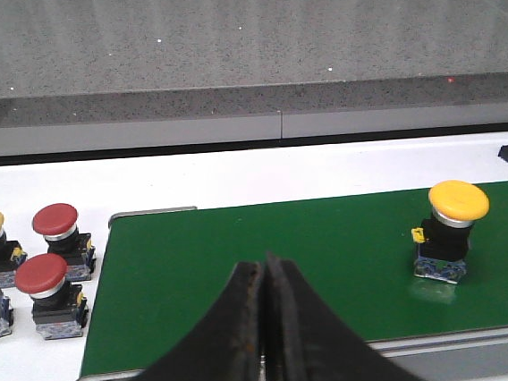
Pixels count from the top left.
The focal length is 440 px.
Side to side, the width of the red button located at (55, 219) is about 0.036 m.
The yellow button located at (459, 199) lies at roughly 0.309 m from the camera.
